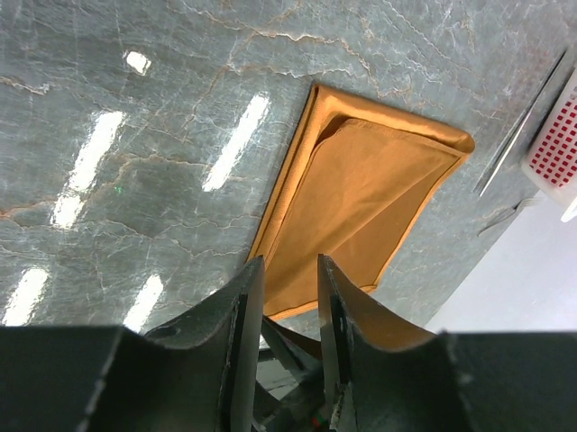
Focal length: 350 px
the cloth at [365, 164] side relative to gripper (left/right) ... Right.
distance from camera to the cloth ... 321 mm.
